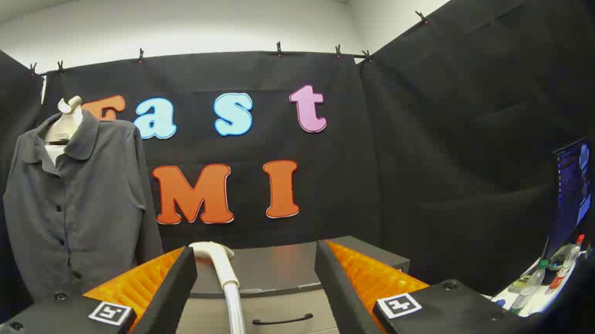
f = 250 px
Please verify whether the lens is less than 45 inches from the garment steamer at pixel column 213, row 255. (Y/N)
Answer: Y
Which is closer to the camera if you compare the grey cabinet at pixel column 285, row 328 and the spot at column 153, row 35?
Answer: the grey cabinet at pixel column 285, row 328
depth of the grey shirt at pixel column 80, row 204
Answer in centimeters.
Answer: 40.9 centimeters
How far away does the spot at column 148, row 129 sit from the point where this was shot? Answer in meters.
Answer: 1.081 meters
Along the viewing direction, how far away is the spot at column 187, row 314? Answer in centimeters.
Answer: 37.9 centimeters
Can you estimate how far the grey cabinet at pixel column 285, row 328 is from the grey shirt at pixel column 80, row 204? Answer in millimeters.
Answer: 545 millimeters
